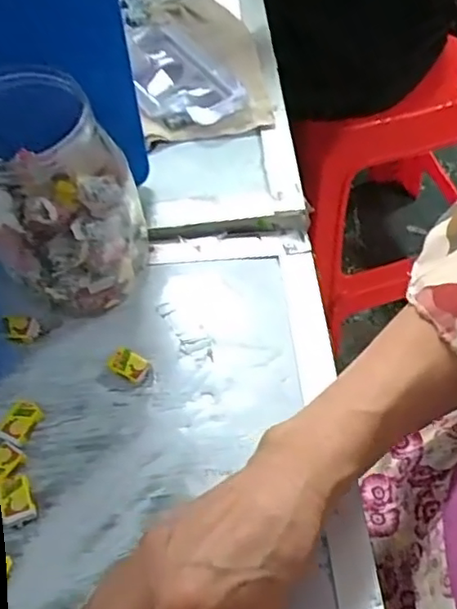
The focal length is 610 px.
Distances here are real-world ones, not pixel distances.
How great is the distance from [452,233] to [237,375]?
0.530 ft

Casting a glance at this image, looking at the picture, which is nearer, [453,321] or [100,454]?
[453,321]

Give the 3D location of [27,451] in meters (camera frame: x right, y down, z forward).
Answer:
(-0.121, 0.090, 0.378)

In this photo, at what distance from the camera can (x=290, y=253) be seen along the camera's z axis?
467mm

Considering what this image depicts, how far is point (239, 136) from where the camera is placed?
52.8 cm

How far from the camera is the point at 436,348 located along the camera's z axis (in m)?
0.32

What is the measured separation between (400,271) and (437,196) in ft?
1.40

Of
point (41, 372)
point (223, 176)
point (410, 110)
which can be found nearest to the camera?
point (41, 372)

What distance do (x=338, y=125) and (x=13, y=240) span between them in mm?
513

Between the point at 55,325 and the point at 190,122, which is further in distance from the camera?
the point at 190,122

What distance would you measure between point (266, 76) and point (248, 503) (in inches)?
16.12

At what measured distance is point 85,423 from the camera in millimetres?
387

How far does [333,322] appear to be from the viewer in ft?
3.43

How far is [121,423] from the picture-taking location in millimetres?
385

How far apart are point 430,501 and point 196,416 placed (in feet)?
0.50

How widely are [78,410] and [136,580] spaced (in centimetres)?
13.3

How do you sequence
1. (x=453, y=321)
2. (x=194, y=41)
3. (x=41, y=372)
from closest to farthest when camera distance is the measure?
1. (x=453, y=321)
2. (x=41, y=372)
3. (x=194, y=41)

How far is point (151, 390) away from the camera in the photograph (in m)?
0.40

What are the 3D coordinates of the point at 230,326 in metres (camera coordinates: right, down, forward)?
(0.001, 0.016, 0.425)

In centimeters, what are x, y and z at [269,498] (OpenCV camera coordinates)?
(1.9, 9.2, 28.4)

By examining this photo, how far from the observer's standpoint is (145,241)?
465 millimetres

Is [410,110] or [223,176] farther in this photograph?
[410,110]

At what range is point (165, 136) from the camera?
20.71 inches
